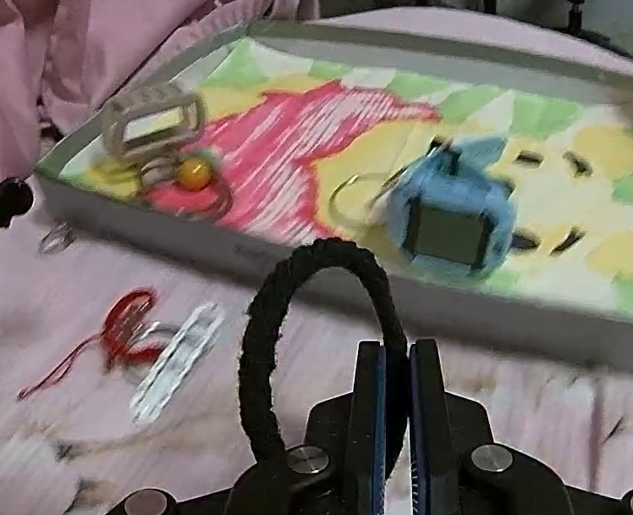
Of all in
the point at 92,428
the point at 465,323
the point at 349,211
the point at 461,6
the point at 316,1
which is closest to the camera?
the point at 92,428

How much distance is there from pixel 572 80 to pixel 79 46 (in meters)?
0.59

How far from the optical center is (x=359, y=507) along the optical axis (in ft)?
0.24

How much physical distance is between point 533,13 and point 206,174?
198.7 cm

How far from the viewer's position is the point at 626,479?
0.460 feet

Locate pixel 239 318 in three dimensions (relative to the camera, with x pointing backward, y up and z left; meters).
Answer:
(-0.219, -0.026, 0.033)

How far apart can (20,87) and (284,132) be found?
0.42 m

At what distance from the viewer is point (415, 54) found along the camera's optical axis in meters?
0.38

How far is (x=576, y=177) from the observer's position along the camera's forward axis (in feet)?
0.90

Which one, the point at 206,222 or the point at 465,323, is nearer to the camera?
the point at 465,323

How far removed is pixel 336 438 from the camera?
0.294 feet

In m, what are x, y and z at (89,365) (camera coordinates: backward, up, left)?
(-0.196, -0.045, 0.094)

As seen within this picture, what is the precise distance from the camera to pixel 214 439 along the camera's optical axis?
171mm

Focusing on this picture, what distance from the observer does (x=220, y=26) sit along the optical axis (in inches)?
32.90

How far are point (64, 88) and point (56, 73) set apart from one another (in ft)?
0.09

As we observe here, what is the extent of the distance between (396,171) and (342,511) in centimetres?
23.9

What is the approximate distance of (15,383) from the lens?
0.18 m

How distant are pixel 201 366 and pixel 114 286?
0.233ft

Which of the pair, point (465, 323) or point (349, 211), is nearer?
point (465, 323)

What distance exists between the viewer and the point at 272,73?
1.320 ft

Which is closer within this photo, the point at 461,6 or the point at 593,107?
the point at 593,107

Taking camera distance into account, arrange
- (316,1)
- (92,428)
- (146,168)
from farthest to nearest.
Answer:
(316,1)
(146,168)
(92,428)

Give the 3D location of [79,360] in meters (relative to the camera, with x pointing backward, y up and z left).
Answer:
(-0.198, -0.043, 0.099)
